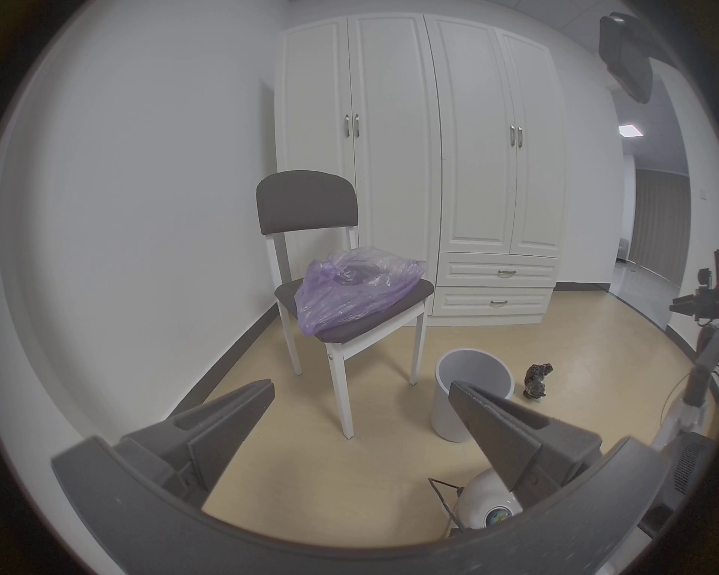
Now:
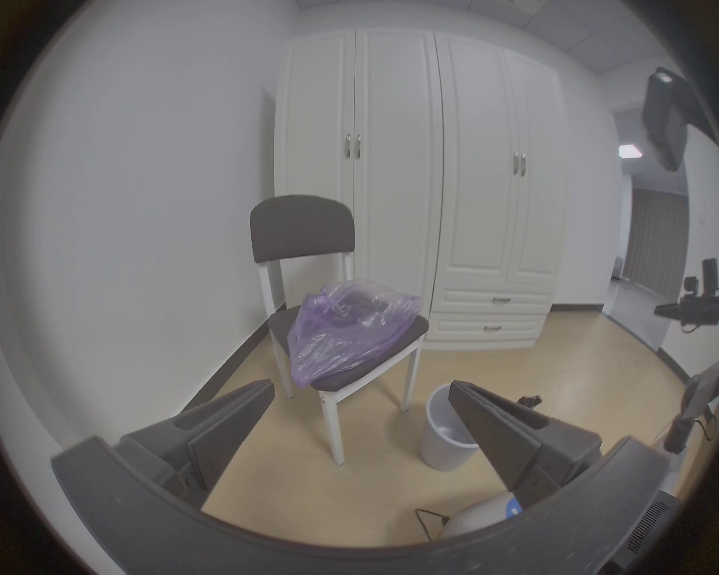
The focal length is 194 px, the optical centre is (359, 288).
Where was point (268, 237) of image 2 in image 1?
[274, 209]
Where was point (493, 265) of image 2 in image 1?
[496, 238]
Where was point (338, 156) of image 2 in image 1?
[338, 136]
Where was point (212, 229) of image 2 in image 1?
[217, 212]
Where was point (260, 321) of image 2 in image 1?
[268, 304]
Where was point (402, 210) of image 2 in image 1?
[402, 185]
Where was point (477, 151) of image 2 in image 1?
[473, 126]
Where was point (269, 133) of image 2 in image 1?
[268, 122]
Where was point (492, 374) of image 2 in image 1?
[501, 348]
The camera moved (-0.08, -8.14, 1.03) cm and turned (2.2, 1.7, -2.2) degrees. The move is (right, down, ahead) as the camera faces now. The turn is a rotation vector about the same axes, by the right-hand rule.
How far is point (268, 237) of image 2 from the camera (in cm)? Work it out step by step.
Match in image 1: (274, 209)
Lens distortion: too large to triangulate
Depth ≈ 53.4 cm
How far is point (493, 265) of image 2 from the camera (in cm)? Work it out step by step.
Match in image 1: (496, 238)
Lens distortion: too large to triangulate
Depth ≈ 85.6 cm
